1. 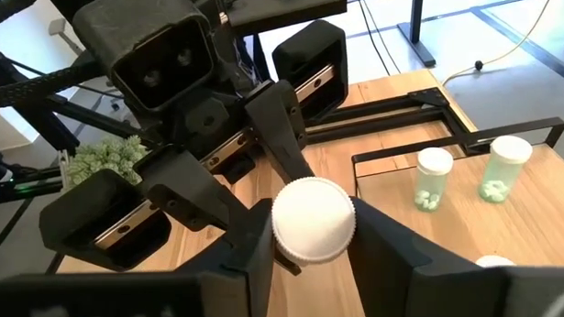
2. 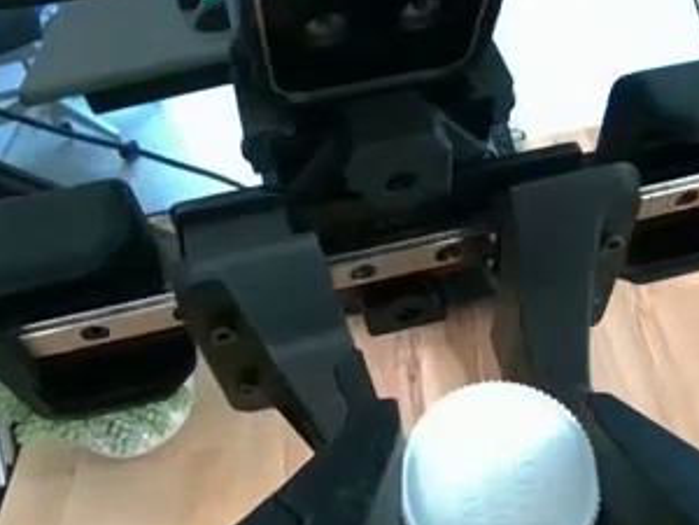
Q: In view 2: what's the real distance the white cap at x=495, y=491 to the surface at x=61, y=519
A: 20.5 inches
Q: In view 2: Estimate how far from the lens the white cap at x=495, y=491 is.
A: 3.6 inches
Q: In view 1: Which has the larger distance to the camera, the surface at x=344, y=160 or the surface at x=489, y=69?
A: The surface at x=489, y=69
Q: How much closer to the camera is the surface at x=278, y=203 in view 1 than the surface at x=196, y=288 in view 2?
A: 2.2 inches
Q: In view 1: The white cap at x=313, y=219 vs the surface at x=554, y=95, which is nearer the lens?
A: The white cap at x=313, y=219
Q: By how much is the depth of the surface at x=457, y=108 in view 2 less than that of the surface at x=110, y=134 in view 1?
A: 15.3 inches
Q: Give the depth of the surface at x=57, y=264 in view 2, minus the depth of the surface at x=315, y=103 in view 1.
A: -1.8 inches
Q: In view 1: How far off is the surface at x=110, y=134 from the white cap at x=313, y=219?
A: 22.6 inches
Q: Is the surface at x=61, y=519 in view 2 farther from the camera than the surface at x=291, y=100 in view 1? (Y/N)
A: Y
